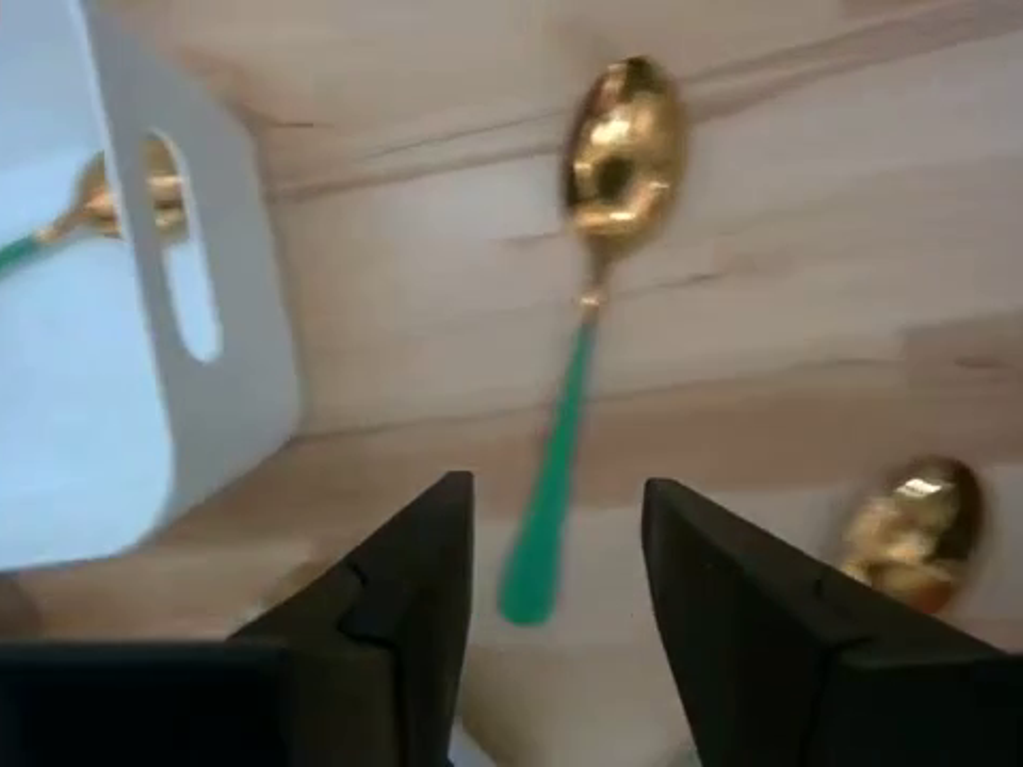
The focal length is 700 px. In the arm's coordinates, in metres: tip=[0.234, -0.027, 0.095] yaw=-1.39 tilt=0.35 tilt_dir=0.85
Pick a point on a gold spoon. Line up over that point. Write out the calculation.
Gold spoon: at (915, 529)
Where the gripper would land: (608, 415)
Offset right in the picture: about 0.088 m
Offset up in the picture: about -0.030 m
Picture right, in the arm's axes = (cos(yaw), sin(yaw)) = (cos(-1.39), sin(-1.39)) = (0.180, -0.984)
Picture up, in the arm's axes = (-sin(yaw), cos(yaw)) = (0.984, 0.180)
Move = offset right * picture right + offset up * picture up = 0.088 * (0.180, -0.984) + (-0.030) * (0.984, 0.180) = (-0.014, -0.092) m
New position = tip + move = (0.234, -0.027) + (-0.014, -0.092) = (0.220, -0.119) m
Length of the move = sqrt((-0.014)^2 + (-0.092)^2) = 0.093 m
Lined up before the move (within 0.02 m)? 0.093 >= 0.02, so no
